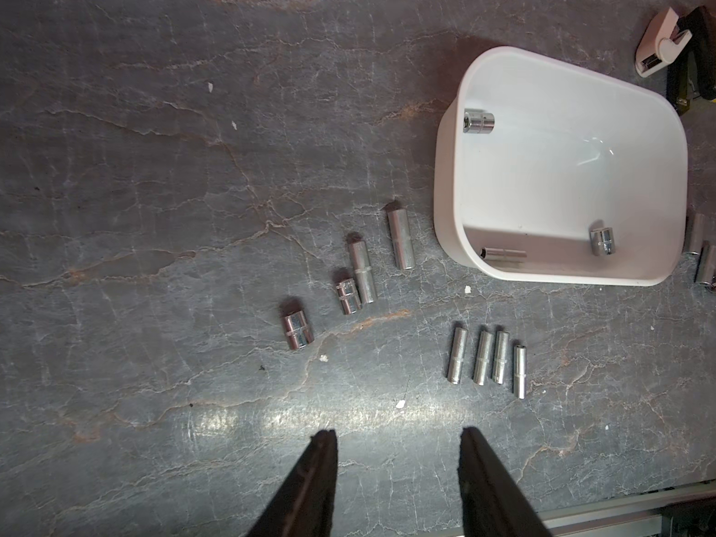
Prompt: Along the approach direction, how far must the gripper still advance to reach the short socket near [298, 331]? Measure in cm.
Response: ~12.2cm.

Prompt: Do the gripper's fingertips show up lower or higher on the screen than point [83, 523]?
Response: Higher.

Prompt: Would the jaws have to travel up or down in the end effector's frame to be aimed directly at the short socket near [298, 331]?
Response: Down.

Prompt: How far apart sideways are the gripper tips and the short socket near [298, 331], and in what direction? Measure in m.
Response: Left: 0.073m.

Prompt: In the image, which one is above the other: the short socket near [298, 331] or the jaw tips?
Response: The short socket near [298, 331].

